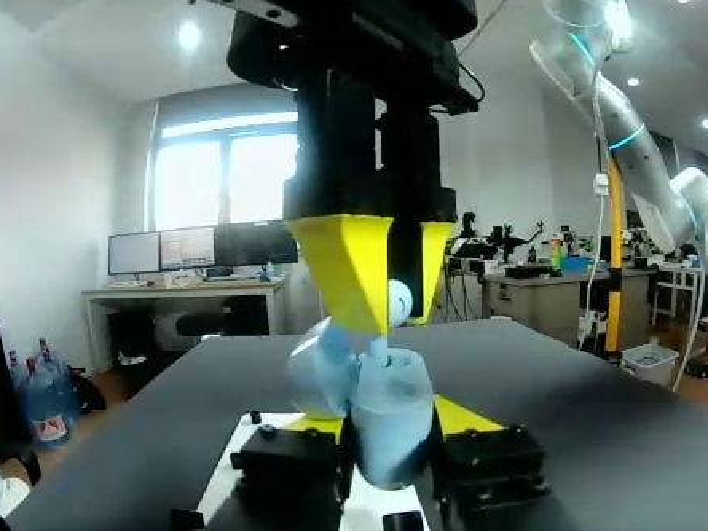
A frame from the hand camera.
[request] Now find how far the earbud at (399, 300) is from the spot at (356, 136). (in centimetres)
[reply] about 5.1cm
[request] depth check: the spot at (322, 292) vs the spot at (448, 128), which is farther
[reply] the spot at (448, 128)
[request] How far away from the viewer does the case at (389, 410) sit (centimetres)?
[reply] about 8.6cm
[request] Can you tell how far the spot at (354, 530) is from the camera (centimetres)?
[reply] about 16.1cm
